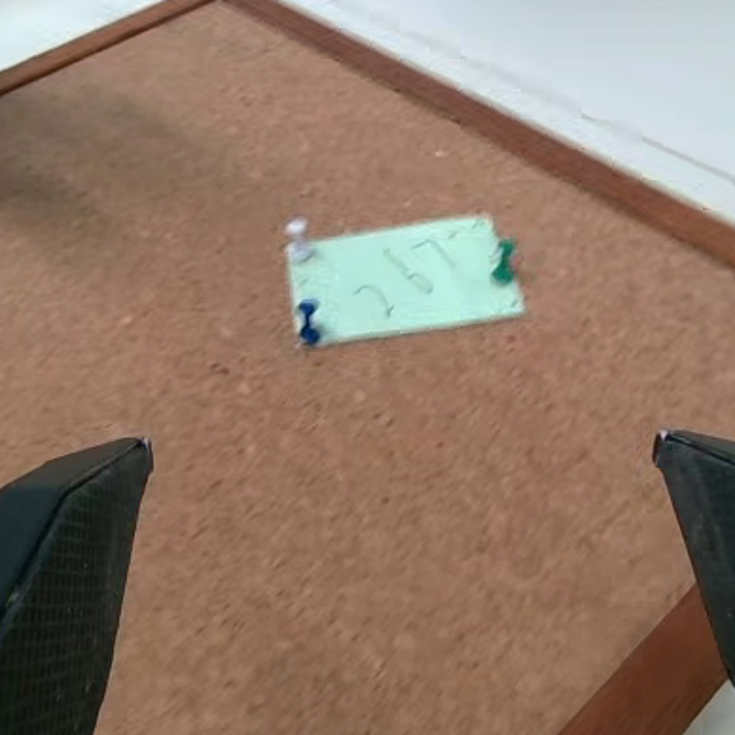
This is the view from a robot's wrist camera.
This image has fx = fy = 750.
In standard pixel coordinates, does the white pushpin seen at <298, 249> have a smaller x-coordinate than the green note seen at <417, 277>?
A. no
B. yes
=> B
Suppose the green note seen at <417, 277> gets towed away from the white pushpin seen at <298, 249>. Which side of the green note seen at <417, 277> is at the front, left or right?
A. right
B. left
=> A
